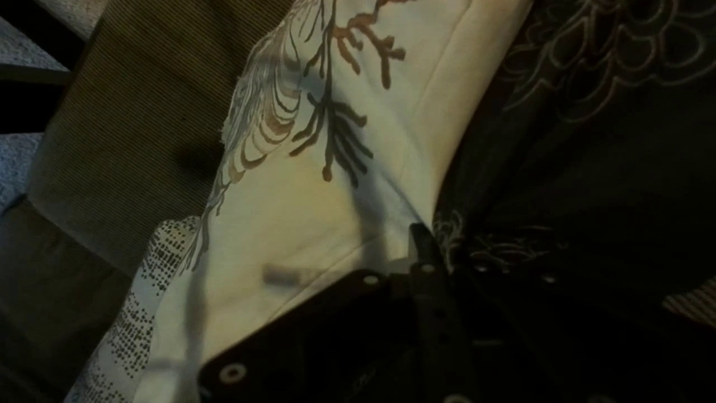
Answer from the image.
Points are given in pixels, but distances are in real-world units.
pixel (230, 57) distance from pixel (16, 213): 47.4cm
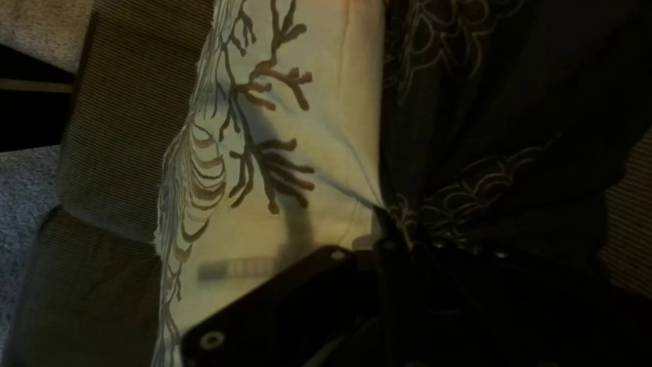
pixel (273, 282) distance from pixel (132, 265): 68.9cm
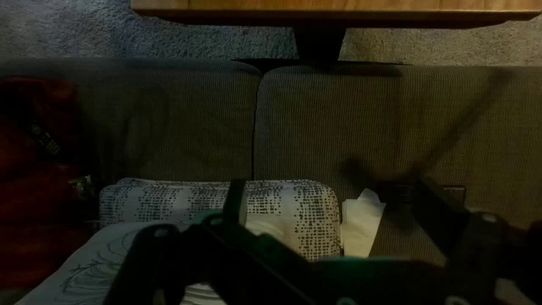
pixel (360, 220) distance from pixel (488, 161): 32.5cm
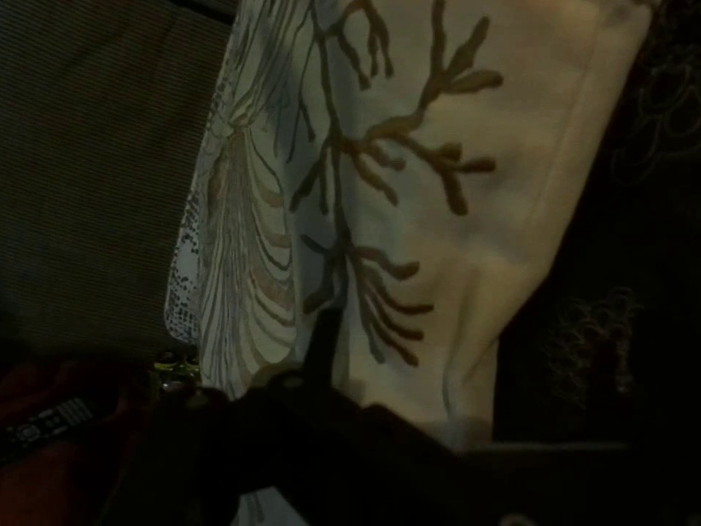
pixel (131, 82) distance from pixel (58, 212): 18.7cm
